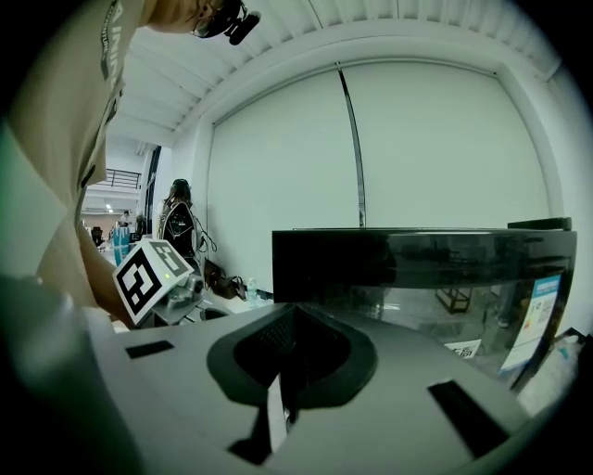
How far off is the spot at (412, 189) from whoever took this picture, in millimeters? 683
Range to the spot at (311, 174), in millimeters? 951
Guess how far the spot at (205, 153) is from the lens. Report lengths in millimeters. 1469
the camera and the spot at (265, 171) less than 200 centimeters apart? Yes.
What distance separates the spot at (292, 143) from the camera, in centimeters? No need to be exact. 101
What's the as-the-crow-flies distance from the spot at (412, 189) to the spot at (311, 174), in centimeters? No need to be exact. 67
